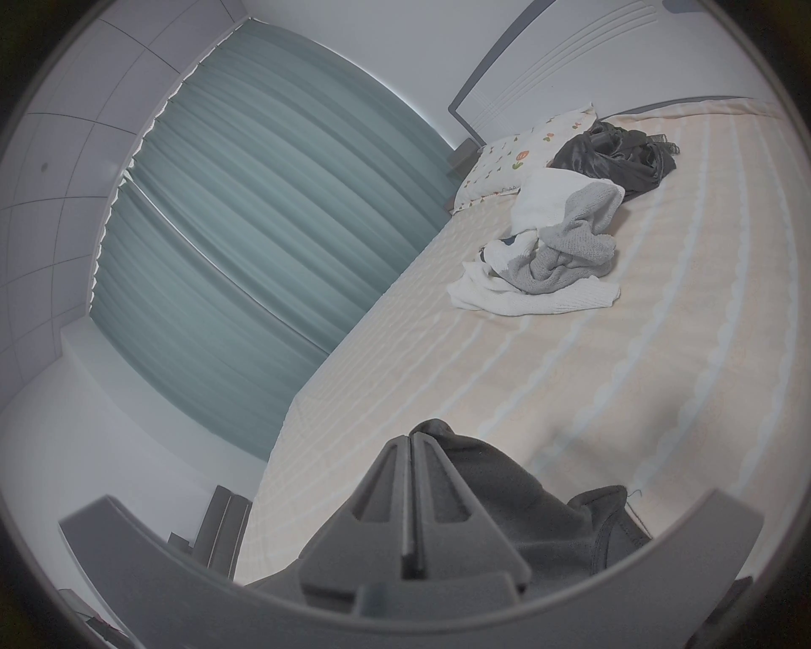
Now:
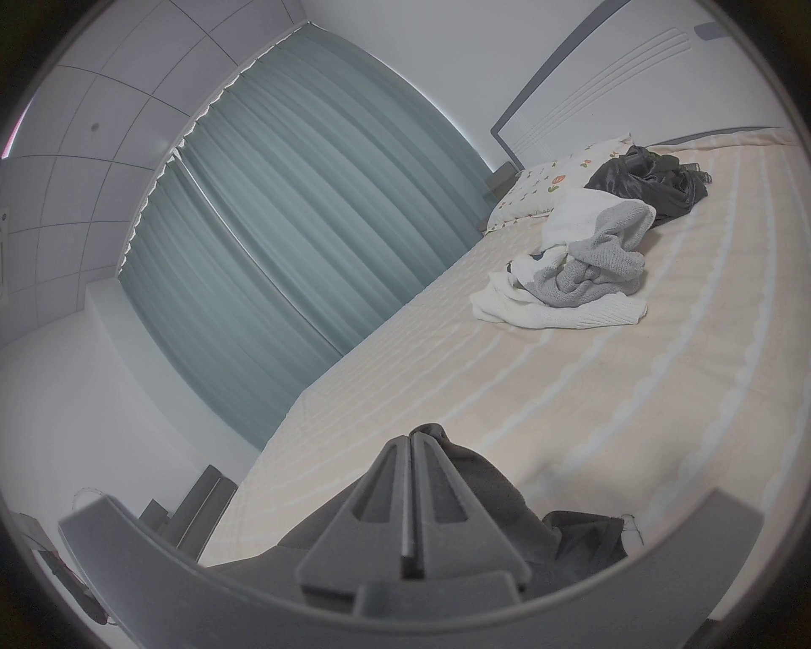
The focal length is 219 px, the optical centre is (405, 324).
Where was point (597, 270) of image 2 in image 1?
[570, 256]
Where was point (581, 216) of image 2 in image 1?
[549, 199]
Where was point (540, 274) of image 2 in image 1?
[513, 262]
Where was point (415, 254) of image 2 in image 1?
[385, 242]
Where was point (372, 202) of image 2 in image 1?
[334, 194]
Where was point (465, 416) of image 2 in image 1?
[458, 408]
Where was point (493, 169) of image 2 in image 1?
[454, 146]
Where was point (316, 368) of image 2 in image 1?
[304, 370]
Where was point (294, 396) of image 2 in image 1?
[287, 402]
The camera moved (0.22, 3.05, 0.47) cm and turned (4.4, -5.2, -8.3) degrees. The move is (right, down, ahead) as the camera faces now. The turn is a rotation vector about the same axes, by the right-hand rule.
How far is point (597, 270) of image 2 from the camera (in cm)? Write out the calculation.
Match in image 1: (570, 256)
Lens distortion: too large to triangulate
Depth: about 21.7 cm
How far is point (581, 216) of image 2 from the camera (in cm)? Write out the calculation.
Match in image 1: (549, 199)
Lens distortion: too large to triangulate
Depth: about 26.6 cm
